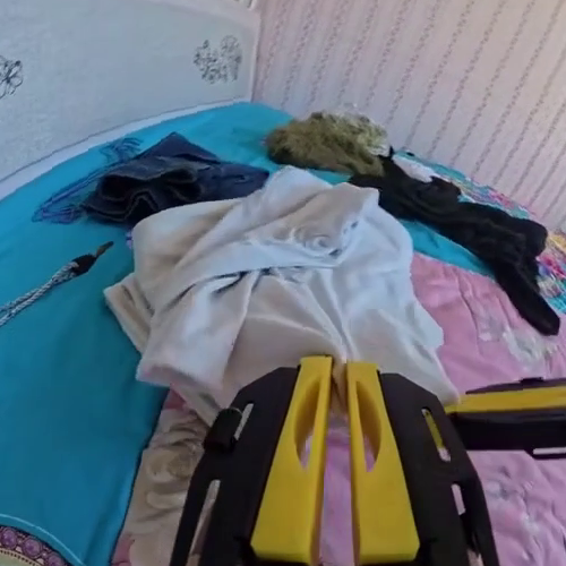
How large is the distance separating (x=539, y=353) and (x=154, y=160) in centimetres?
73.9

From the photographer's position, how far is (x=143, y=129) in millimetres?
833

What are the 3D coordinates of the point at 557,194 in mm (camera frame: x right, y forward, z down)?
(1500, 1366, -611)

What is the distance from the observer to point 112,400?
0.28 metres

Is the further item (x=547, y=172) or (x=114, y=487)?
(x=547, y=172)

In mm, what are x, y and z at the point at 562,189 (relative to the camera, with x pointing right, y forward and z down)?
(1517, 1343, -639)

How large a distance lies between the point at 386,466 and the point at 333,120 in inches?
41.99

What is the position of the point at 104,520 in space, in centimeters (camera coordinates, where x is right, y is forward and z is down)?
(-15.5, 18.9, 17.4)

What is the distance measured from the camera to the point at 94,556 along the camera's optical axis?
16.4 centimetres

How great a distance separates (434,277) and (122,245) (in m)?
0.51

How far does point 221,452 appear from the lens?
7.6 centimetres

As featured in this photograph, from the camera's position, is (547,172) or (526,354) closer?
(526,354)

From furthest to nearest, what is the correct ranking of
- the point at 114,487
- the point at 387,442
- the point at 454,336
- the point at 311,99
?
the point at 311,99
the point at 454,336
the point at 114,487
the point at 387,442

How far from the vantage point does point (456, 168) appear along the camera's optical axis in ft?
4.88

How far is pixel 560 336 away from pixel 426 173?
724 mm

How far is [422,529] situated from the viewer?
1.93 inches

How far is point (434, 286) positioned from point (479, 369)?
0.18 m

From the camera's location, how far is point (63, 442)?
23.2 cm

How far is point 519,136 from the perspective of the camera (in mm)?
1287

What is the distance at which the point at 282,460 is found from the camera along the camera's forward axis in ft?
0.24

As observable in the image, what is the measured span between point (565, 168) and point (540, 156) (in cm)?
18.1

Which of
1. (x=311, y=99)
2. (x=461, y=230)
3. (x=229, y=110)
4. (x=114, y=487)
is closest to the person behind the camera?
(x=114, y=487)
